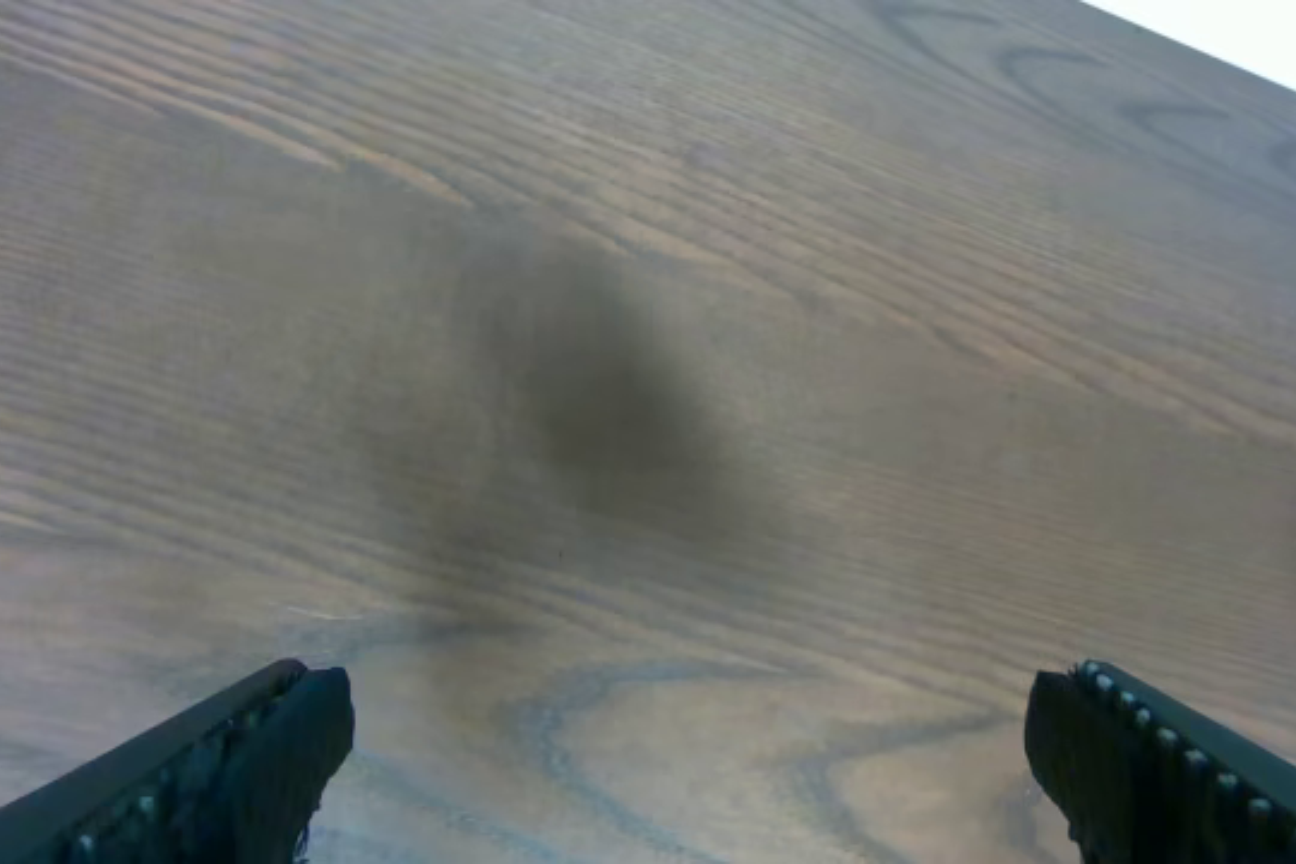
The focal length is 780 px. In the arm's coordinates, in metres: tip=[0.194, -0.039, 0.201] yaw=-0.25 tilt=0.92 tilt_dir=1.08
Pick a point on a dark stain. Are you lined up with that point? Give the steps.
Dark stain: pixel (608, 382)
Going straight down, the gripper lands at: (515, 757)
Offset right in the image ≈ 0.025 m
Offset up in the image ≈ 0.156 m
Image right, in the arm's axes = (cos(yaw), sin(yaw)) = (cos(-0.25), sin(-0.25)) = (0.969, -0.247)
Image up, in the arm's axes = (-sin(yaw), cos(yaw)) = (0.247, 0.969)
Move = offset right · image right + offset up · image up = 0.025 · (0.969, -0.247) + 0.156 · (0.247, 0.969) = (0.063, 0.145) m
Goal = tip + move = (0.194, -0.039) + (0.063, 0.145) = (0.257, 0.106) m
Distance to move = √(0.063² + 0.145²) = 0.158 m
Lined up (within 0.02 m)? 0.158 ≥ 0.02, so no
